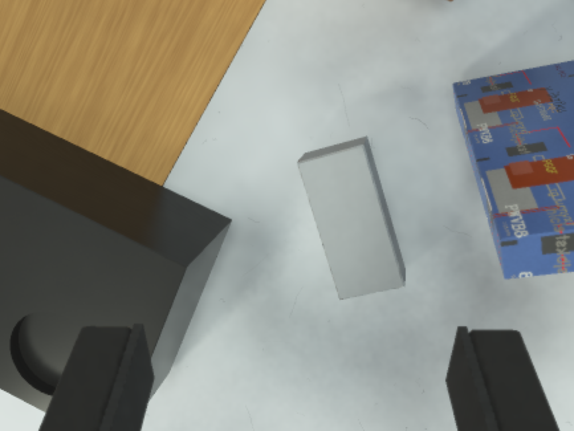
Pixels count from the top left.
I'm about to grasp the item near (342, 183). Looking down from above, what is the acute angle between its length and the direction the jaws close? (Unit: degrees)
72°.
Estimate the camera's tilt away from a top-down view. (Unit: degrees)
22°.
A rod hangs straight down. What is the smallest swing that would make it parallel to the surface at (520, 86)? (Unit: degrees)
18°.
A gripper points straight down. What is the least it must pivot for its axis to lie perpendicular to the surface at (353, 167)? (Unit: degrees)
0°.
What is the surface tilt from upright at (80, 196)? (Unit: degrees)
0°.
